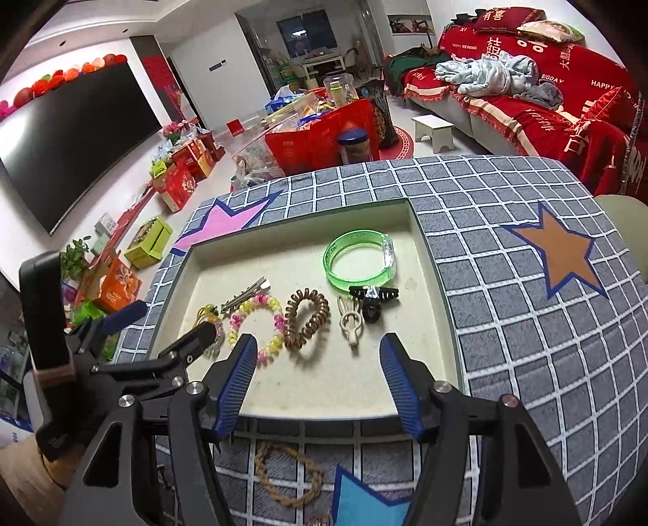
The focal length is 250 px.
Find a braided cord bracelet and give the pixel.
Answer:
(290, 478)

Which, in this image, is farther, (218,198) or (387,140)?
(387,140)

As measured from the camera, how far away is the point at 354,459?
14.4 cm

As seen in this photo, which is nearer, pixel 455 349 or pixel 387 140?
pixel 455 349

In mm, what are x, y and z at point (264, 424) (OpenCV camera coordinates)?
(-44, 123, 178)

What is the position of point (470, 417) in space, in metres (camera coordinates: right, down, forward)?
(0.052, 0.047, 0.062)

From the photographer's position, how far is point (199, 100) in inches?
131.07

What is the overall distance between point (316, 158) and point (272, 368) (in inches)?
23.75

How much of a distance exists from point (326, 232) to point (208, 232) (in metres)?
0.228

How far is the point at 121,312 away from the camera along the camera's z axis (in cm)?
18.3

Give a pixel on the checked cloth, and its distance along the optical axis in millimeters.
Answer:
(527, 324), 159 millimeters

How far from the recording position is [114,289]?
1161mm

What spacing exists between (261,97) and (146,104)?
2414 millimetres

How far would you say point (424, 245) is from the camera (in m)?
0.211

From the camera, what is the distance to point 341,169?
384mm

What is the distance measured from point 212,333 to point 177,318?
13.6cm

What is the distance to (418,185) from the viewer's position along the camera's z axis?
31.7 centimetres

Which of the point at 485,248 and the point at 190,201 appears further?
the point at 190,201

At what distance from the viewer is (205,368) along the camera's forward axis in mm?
225
